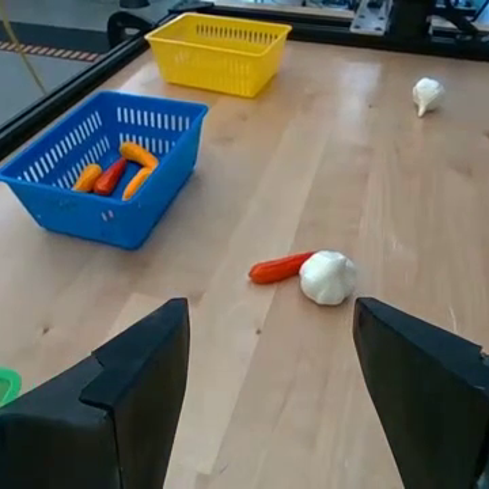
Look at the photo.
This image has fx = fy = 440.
> With pixel columns counted from the left edge, is the blue basket @ [117, 117]'s column minus the centre column positive or negative?
Negative
> If you traced a finger across the picture starting from its left side, would it hit the garlic bulb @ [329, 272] after the red pepper @ [112, 175]?
Yes
> If the garlic bulb and the red pepper @ [112, 175] traded places, would the red pepper @ [112, 175] then be on the right or left of the garlic bulb in the photo?
Right
> To get the blue basket @ [117, 117] out of the picture by the longest sideways route, do I slide it right or left?
Right
